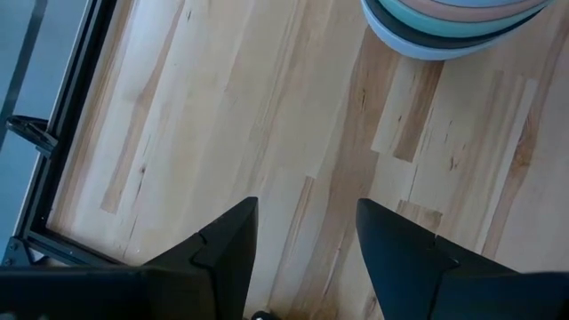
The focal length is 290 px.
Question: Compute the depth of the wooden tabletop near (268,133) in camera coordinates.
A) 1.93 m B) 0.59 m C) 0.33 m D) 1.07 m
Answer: C)

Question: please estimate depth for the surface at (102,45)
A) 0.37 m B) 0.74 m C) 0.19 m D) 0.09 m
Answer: A)

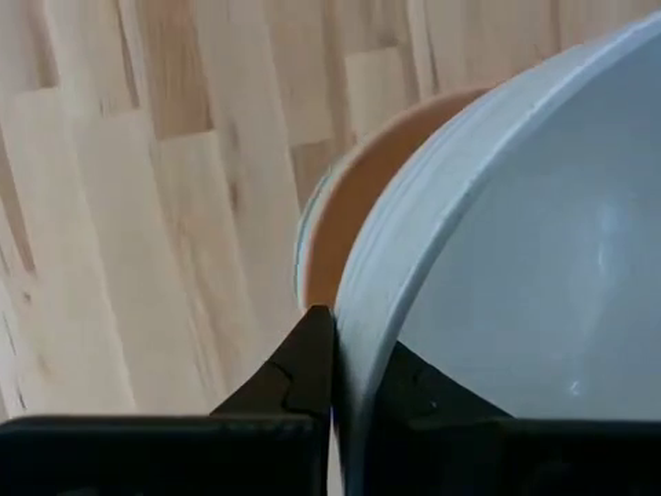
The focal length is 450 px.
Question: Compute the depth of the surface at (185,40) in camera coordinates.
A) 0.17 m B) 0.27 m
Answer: B)

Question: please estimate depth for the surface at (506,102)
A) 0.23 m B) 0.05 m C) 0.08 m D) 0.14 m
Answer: C)

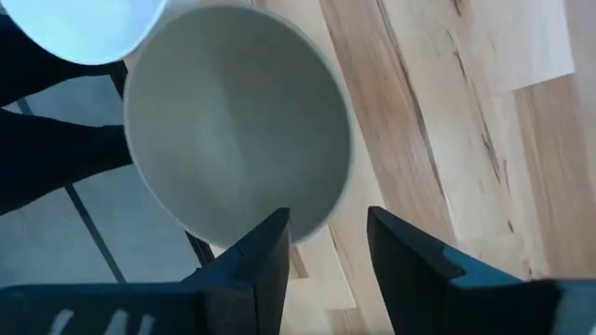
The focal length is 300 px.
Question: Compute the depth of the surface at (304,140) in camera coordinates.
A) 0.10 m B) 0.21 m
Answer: B)

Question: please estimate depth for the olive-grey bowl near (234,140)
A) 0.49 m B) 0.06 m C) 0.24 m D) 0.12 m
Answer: C)

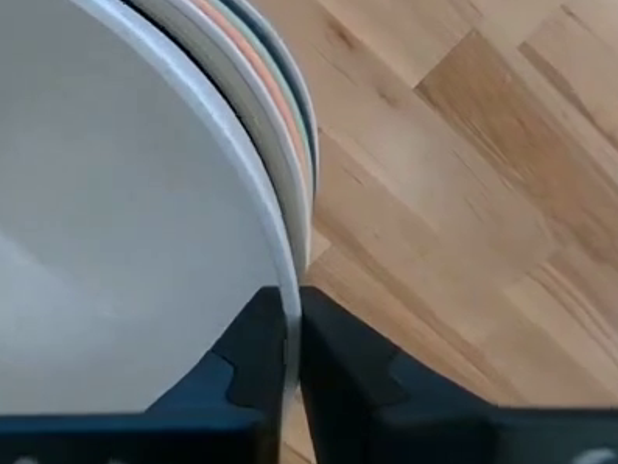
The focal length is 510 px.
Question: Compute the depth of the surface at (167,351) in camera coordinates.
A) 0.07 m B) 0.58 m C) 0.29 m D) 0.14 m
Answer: D)

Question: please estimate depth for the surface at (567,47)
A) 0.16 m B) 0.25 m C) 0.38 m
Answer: B)

